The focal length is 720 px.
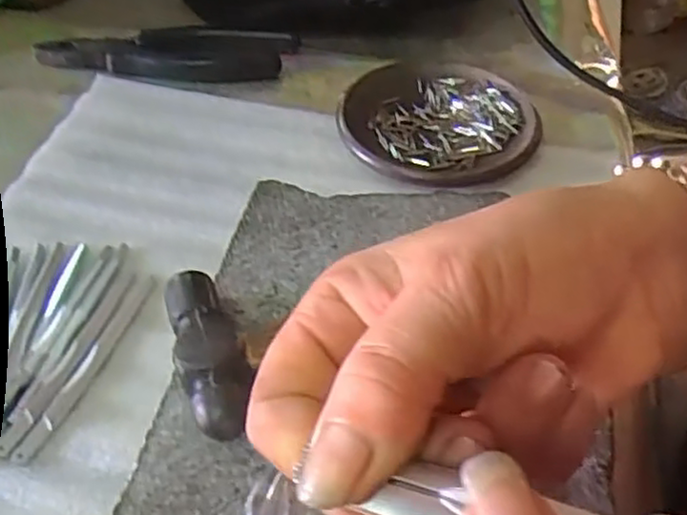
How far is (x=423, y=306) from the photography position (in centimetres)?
15.8

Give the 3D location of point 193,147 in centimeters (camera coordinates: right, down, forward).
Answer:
(-8.8, -6.5, 42.6)

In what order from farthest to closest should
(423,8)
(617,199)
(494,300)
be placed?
(423,8), (617,199), (494,300)

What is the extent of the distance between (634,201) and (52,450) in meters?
0.24

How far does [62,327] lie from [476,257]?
233 millimetres

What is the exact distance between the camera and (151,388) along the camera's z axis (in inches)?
12.32

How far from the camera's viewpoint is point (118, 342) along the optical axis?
1.079 ft

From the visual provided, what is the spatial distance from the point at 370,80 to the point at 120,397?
250 mm

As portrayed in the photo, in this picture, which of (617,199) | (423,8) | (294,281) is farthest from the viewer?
(423,8)

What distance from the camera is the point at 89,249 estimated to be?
1.214 feet

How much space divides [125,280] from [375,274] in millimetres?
207

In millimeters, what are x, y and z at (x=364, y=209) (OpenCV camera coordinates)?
(9, -21, 312)

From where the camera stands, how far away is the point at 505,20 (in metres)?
0.53

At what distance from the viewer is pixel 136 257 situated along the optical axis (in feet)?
1.21

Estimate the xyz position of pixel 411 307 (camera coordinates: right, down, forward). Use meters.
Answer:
(0.015, 0.011, 0.159)

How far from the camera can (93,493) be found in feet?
0.92

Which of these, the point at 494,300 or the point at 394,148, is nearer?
the point at 494,300

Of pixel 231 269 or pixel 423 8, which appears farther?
pixel 423 8

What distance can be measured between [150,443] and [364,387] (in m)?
0.12

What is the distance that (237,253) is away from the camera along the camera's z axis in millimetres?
293

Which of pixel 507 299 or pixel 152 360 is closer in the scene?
pixel 507 299

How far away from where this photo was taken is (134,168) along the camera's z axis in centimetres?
41.4

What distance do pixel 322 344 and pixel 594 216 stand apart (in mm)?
76
